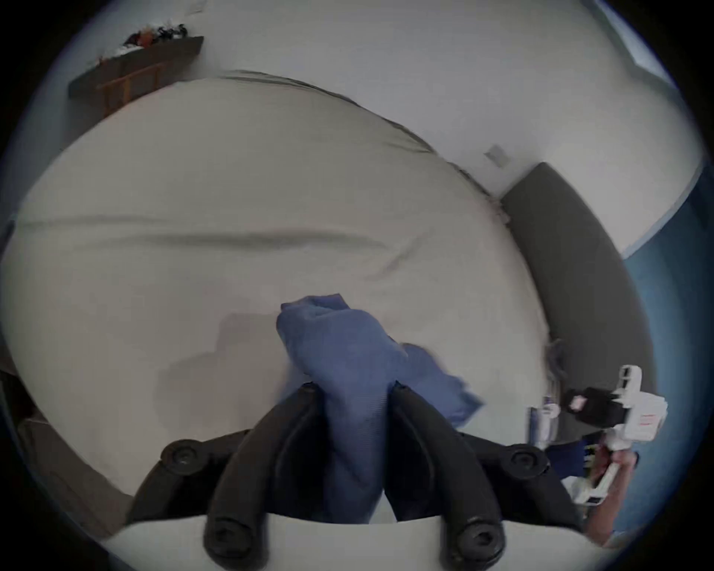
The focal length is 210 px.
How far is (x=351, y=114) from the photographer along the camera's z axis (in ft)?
2.364

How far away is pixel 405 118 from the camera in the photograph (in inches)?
36.77

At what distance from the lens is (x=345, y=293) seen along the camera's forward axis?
28.9cm

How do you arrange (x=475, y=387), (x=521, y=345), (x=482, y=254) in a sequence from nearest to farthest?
(x=475, y=387), (x=521, y=345), (x=482, y=254)

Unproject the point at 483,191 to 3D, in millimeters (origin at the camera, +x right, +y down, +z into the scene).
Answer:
(826, -619, 1135)

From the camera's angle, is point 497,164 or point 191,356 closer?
point 191,356

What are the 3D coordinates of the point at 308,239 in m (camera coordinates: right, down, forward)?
(-0.072, -0.069, 0.301)

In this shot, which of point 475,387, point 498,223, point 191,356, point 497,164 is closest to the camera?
point 191,356

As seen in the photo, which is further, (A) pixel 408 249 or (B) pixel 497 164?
(B) pixel 497 164

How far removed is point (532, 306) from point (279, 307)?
3.005 ft

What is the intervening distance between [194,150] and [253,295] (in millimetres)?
349

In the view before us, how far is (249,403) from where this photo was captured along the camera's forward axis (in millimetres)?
170

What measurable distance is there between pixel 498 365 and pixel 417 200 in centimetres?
46.8

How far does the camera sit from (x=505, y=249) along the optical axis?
757 millimetres

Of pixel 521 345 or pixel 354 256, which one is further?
pixel 521 345

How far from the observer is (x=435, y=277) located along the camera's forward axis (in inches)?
15.99

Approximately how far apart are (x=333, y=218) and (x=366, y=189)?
0.497 feet

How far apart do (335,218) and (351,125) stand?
555mm

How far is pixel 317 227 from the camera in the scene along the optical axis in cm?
32.1

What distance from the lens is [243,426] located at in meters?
0.155

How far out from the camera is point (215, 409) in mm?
150

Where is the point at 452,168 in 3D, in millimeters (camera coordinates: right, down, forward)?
(535, -658, 991)

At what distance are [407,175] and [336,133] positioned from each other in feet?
0.861
